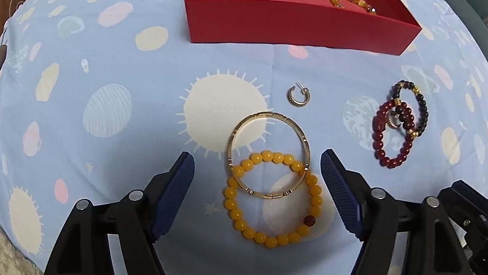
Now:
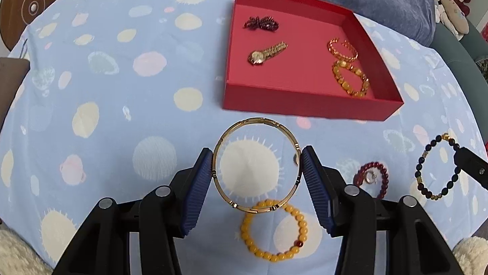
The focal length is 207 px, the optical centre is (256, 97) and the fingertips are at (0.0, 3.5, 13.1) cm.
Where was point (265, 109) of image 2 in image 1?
[245, 38]
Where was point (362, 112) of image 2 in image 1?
[373, 39]
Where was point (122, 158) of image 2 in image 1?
[75, 115]
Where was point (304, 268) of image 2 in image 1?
[314, 255]
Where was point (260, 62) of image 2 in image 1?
out of view
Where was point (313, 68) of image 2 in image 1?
out of view
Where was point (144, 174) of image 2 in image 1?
[94, 131]
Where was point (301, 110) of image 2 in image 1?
[294, 38]
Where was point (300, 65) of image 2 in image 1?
out of view
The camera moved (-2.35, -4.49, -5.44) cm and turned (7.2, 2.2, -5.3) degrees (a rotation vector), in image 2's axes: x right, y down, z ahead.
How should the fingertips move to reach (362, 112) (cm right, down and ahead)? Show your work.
In image 1: (373, 39)
Lens distortion: too large to triangulate
Depth ≈ 24.4 cm
Right of the camera ≈ 13.9 cm
Down from the camera ≈ 2.0 cm
Offset = (right, down, depth) - fingertips = (13.9, 2.0, 24.4) - (0.0, 3.5, 13.1) = (13.9, -1.5, 11.3) cm
Between the fingers? no
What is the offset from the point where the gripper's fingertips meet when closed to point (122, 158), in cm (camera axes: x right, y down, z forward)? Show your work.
In image 1: (75, 115)
Lens distortion: too large to triangulate
Depth ≈ 17.1 cm
Right of the camera ≈ -13.5 cm
Down from the camera ≈ 6.2 cm
Offset = (right, down, depth) - fingertips = (-13.5, 6.2, 17.1) - (0.0, 3.5, 13.1) = (-13.5, 2.7, 4.0) cm
Between the fingers? no
